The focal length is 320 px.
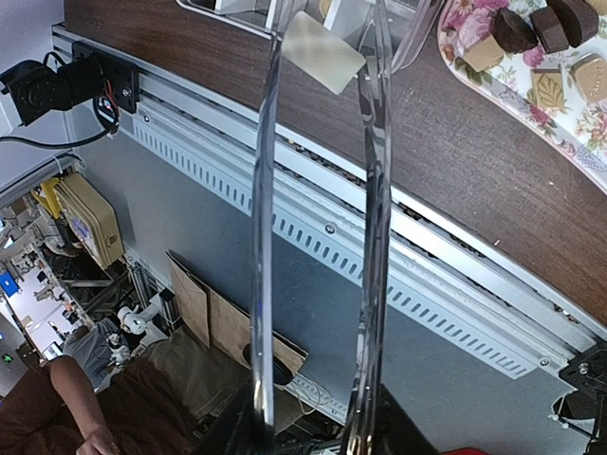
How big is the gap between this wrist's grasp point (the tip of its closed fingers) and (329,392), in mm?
520

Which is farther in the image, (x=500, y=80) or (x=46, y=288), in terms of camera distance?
(x=46, y=288)

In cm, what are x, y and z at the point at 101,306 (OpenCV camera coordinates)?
(-234.5, 92.7, 305.8)

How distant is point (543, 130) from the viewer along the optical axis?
155 mm

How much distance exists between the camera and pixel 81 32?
1.167ft

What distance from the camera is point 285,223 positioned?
0.344 metres

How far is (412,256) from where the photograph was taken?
11.24 inches

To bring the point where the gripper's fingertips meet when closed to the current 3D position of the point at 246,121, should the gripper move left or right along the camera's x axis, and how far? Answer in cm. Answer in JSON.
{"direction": "left", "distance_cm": 6.2}

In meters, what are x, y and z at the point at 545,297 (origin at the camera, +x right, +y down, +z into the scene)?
(0.214, 0.065, 0.230)

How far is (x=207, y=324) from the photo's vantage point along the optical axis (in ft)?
1.970

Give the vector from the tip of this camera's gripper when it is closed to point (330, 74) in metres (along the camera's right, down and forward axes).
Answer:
(0.008, -0.116, 0.030)

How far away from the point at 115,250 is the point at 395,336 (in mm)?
647

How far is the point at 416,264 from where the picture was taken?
286mm

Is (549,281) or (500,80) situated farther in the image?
(549,281)

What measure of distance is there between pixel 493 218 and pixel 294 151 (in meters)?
0.182

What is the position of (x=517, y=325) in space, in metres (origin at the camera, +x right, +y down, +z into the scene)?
(0.206, 0.099, 0.260)

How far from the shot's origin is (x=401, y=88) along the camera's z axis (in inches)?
8.23

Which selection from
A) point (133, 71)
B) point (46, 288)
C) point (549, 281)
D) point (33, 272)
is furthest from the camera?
point (33, 272)

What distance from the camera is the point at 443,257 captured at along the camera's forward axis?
0.879ft

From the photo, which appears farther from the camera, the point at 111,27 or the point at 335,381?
the point at 335,381

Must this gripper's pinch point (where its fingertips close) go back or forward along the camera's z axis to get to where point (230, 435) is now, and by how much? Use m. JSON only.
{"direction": "back", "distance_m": 0.029}

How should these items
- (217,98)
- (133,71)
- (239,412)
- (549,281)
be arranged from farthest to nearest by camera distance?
(133,71) > (217,98) > (549,281) > (239,412)

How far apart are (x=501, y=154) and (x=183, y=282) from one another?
53.9 cm

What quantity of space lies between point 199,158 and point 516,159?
0.324 m

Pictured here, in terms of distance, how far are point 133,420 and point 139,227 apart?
399 mm

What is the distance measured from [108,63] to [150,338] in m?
0.794

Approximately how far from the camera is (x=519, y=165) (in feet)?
0.630
